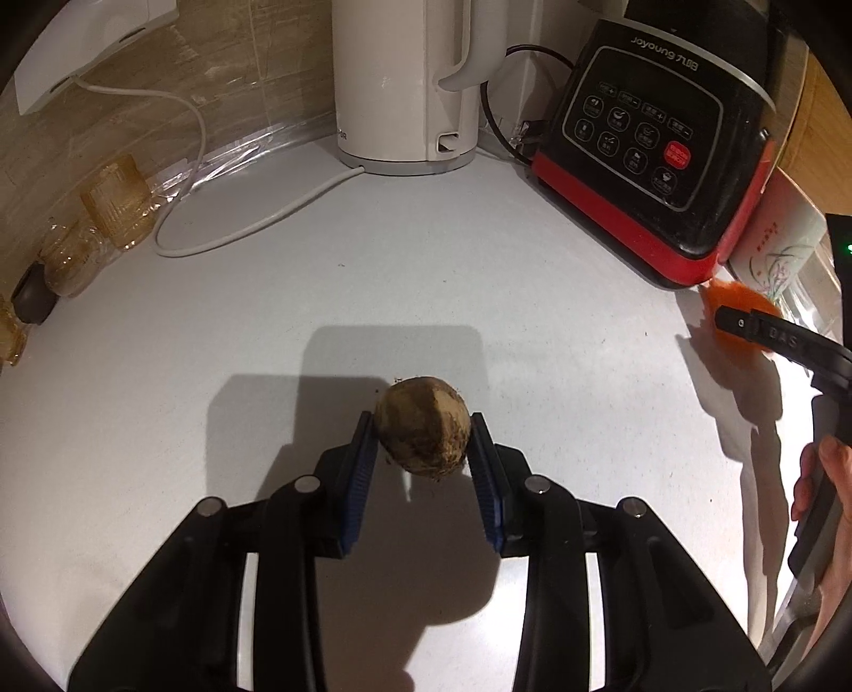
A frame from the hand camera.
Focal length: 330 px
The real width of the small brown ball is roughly 2.9 centimeters.
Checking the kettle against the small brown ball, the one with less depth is the small brown ball.
